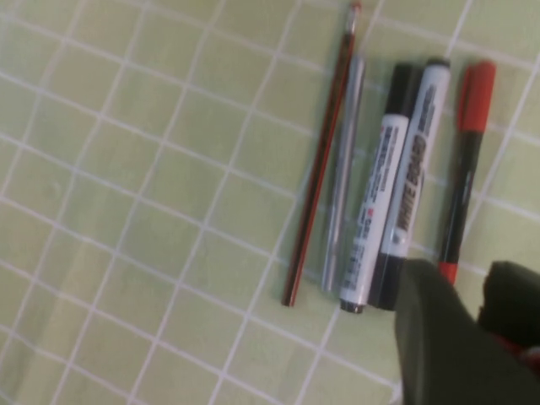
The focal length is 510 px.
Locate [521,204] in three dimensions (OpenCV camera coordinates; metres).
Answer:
(0.140, -0.002, 0.280)

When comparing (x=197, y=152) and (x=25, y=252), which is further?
(x=25, y=252)

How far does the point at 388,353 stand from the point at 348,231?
0.072 m

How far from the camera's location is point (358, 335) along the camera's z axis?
0.963ft

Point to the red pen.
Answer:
[510, 343]

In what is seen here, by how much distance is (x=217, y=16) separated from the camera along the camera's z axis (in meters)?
0.328

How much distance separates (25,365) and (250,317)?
0.509 ft

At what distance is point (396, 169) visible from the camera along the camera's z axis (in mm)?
283

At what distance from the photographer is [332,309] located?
0.976 ft

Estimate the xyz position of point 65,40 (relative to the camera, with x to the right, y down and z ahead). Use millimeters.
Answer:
(-134, -114, 350)

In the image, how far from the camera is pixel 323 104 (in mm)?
308

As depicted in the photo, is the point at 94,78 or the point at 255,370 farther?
the point at 94,78

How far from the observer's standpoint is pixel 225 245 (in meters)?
0.314

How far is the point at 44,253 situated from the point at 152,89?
0.428 ft

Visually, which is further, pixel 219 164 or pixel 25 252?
pixel 25 252

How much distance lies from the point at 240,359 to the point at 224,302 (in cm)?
3.5

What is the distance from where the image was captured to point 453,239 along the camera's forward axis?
279 millimetres

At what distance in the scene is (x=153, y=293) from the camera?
1.055 ft
